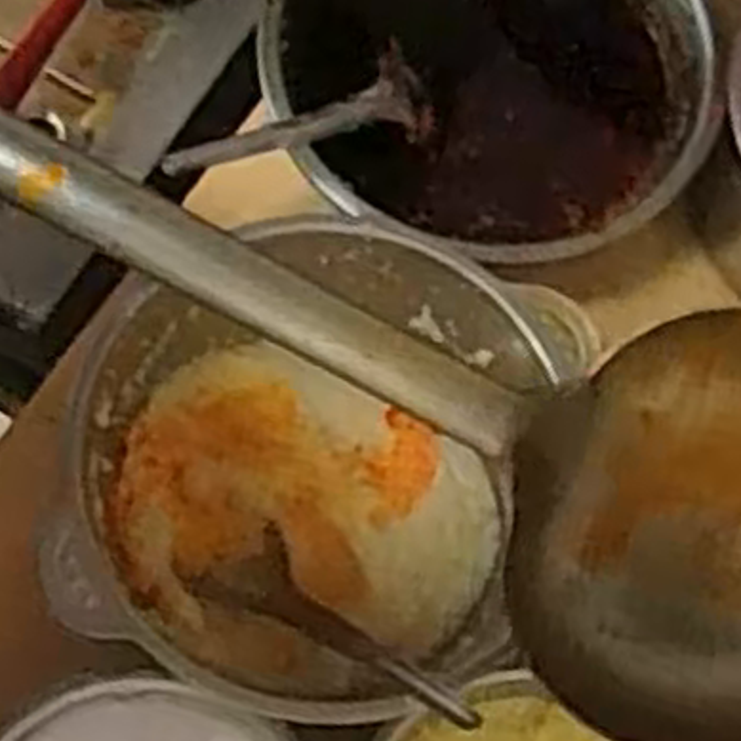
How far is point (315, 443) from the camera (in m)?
0.49
